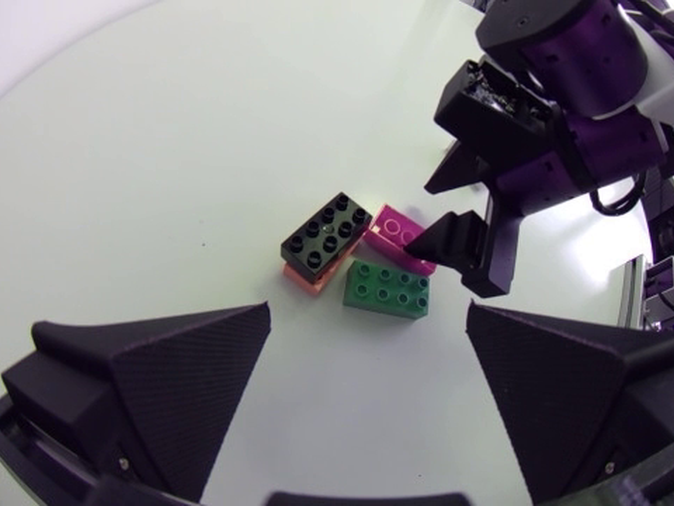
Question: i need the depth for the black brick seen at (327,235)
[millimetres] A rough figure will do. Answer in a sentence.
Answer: It's about 217 mm away.

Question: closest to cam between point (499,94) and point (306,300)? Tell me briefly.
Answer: Should be point (499,94).

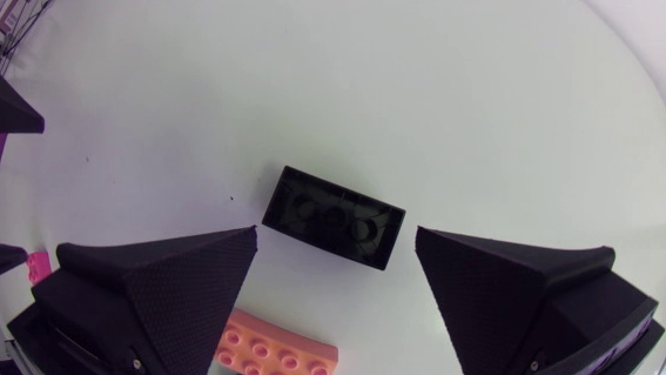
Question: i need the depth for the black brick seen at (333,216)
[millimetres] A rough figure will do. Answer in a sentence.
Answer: It's about 128 mm away.

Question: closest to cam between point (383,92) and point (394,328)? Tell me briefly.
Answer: Should be point (394,328).

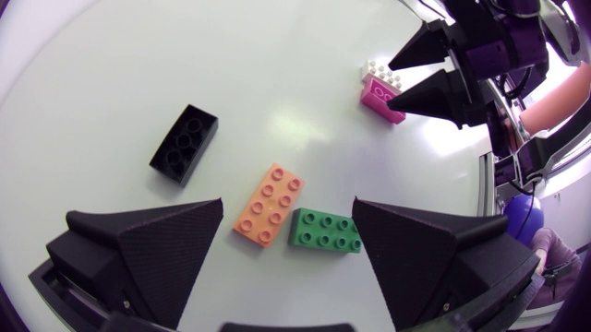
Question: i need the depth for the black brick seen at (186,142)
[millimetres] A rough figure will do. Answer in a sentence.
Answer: It's about 161 mm away.

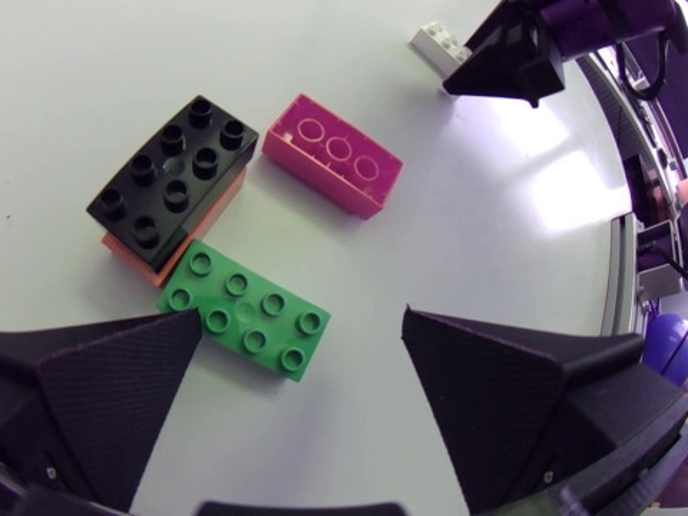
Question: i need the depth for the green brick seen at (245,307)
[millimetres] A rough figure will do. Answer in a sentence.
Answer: It's about 119 mm away.

